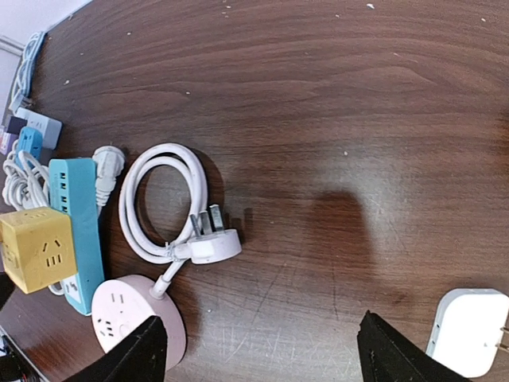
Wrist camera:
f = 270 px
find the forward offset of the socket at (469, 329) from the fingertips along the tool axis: around 14 mm
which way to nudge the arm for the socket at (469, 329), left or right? right
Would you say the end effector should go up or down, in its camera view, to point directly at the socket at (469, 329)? down
